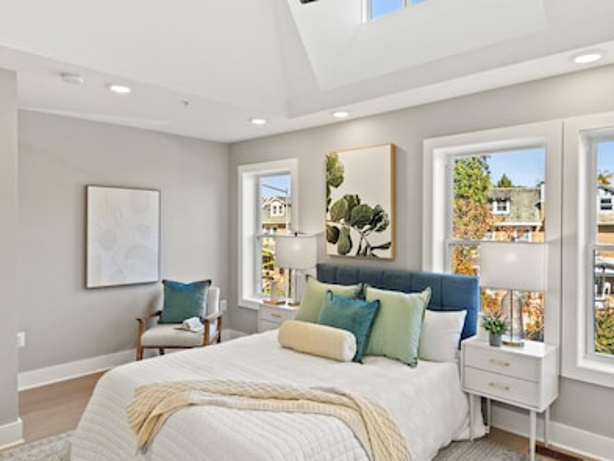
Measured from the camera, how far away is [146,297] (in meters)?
4.87

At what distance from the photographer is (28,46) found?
2708 mm

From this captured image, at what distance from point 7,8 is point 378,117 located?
9.13 ft

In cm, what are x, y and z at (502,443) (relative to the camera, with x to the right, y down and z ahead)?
(132, 143, 311)

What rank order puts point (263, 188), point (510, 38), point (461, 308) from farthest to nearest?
point (263, 188) > point (461, 308) > point (510, 38)

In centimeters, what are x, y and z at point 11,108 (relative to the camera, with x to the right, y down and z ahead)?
(-196, -81, 303)

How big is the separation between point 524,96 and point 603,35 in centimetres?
72

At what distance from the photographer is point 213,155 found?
5.47m

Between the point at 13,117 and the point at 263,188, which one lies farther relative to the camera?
the point at 263,188

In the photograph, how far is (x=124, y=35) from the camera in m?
3.03

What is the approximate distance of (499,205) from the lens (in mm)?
3472

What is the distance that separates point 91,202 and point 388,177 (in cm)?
282

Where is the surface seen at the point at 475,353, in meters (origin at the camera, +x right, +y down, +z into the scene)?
(1.11, 0.81, 3.01)

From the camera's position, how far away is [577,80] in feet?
9.65

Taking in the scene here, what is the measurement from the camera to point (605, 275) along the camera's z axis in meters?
2.97

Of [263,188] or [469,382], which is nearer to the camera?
[469,382]

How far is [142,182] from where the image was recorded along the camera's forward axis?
483 centimetres

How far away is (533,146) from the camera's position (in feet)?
10.7

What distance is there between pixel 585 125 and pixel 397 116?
1.47 meters

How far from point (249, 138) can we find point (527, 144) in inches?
120

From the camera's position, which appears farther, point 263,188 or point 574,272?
point 263,188

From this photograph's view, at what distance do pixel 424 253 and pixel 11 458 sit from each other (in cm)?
317

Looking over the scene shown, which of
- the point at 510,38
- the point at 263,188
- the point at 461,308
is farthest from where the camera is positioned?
the point at 263,188
